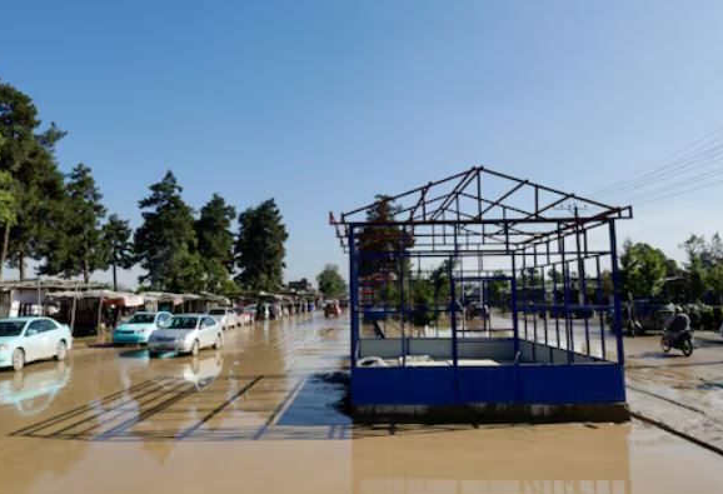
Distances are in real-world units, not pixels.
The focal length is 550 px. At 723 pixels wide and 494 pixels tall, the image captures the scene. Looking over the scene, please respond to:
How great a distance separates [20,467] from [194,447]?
6.94 ft

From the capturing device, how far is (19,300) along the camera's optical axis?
107ft

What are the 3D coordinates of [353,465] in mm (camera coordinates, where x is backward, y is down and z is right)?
(-6665, 2652, -117)

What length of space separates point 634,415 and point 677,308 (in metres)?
18.8

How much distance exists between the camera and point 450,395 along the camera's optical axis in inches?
353

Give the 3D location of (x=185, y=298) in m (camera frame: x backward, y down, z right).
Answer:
(-36.62, 3.52, -12.06)

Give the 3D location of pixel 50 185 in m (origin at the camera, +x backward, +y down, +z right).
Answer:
(-39.71, -4.62, -23.56)

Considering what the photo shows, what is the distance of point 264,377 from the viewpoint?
14.2 m

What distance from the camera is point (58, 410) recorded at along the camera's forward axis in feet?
31.6

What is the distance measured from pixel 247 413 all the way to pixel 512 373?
15.0 feet

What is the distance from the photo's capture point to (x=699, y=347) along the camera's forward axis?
21124 millimetres

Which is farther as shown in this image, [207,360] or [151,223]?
[151,223]

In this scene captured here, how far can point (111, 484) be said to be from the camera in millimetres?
5793

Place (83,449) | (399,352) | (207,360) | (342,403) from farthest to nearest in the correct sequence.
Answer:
(207,360) > (399,352) > (342,403) > (83,449)

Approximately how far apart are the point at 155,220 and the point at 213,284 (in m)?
8.73

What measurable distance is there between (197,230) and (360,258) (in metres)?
58.9

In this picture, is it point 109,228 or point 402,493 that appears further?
point 109,228

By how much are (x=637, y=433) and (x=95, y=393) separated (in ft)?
33.7

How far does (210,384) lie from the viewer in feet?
42.2

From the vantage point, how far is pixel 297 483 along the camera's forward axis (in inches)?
236

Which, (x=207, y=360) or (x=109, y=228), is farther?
(x=109, y=228)

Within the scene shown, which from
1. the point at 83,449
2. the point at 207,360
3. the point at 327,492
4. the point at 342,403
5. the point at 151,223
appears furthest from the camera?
the point at 151,223

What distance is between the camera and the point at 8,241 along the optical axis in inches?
1443
